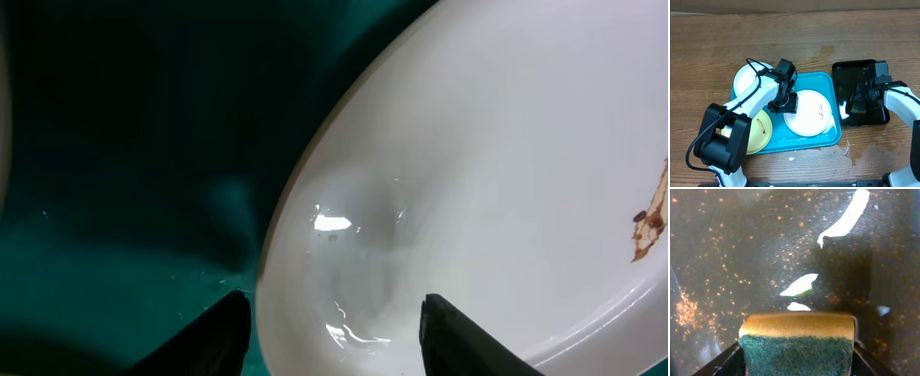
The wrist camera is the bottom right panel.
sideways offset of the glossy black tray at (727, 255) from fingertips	3.8 cm to the left
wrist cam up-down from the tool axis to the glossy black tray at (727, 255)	4.1 cm up
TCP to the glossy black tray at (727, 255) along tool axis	3.2 cm
